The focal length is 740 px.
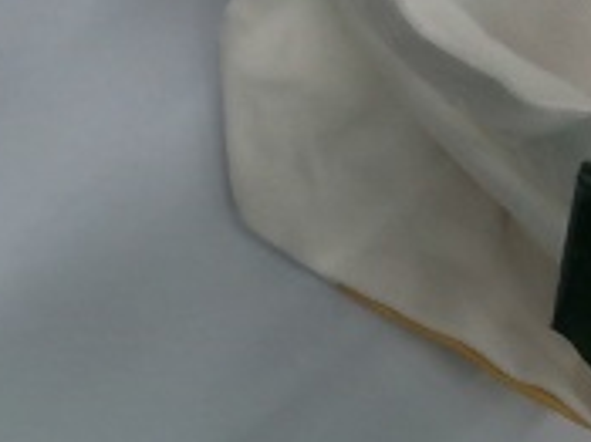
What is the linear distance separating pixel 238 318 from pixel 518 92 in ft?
0.34

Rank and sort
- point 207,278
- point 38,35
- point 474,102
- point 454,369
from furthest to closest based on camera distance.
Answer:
point 454,369 → point 207,278 → point 38,35 → point 474,102

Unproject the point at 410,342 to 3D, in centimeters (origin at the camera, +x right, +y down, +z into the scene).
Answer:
(3.0, 3.2, 21.0)

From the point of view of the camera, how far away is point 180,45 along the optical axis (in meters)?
0.18

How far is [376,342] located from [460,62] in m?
0.11

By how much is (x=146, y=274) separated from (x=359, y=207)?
0.188ft

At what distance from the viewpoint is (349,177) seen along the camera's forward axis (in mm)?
189

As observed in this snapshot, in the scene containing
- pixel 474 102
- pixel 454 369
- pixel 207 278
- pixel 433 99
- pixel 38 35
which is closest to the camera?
pixel 474 102

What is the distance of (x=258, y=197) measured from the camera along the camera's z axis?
18.7cm

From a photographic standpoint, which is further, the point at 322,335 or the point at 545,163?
the point at 322,335

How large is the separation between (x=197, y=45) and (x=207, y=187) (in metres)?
0.04

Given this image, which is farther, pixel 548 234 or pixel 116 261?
pixel 116 261

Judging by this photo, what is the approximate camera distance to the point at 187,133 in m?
0.19

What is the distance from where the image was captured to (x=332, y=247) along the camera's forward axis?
0.20m

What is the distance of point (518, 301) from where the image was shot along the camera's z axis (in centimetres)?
20.6

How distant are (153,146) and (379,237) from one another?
63 millimetres

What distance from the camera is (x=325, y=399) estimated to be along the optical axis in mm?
207

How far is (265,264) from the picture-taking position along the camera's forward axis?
19.7cm

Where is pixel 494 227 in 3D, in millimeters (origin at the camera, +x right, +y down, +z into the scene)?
(51, 1, 204)

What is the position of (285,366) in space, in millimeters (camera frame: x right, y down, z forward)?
(-4, 38, 202)

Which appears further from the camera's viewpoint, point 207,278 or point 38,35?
point 207,278

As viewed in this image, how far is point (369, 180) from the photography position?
0.19m

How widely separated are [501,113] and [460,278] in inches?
3.24
